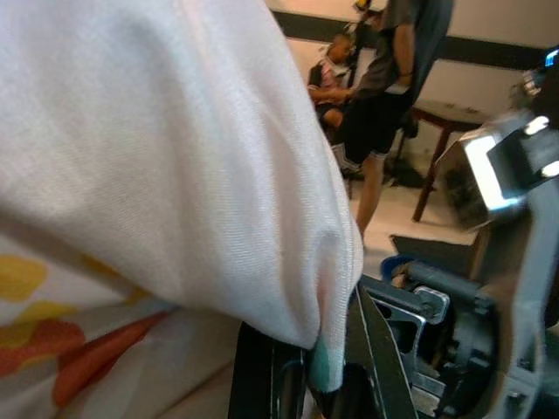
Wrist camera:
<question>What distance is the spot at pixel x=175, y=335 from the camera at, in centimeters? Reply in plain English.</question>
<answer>The range from the camera to the spot at pixel x=175, y=335 is 8.6 centimeters.</answer>
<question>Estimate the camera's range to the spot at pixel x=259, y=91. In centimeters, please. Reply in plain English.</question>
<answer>The spot at pixel x=259, y=91 lies at roughly 6.5 centimeters from the camera.</answer>
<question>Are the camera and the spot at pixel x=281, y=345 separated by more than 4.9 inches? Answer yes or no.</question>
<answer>No</answer>
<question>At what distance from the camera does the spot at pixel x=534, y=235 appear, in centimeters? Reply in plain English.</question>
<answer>Looking through the camera, the spot at pixel x=534, y=235 is about 11.7 centimeters away.</answer>
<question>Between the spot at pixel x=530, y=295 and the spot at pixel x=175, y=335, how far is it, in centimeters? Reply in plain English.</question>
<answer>The actual distance between the spot at pixel x=175, y=335 and the spot at pixel x=530, y=295 is close to 11.2 centimeters.</answer>
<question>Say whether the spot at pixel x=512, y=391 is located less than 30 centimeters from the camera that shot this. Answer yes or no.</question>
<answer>Yes</answer>
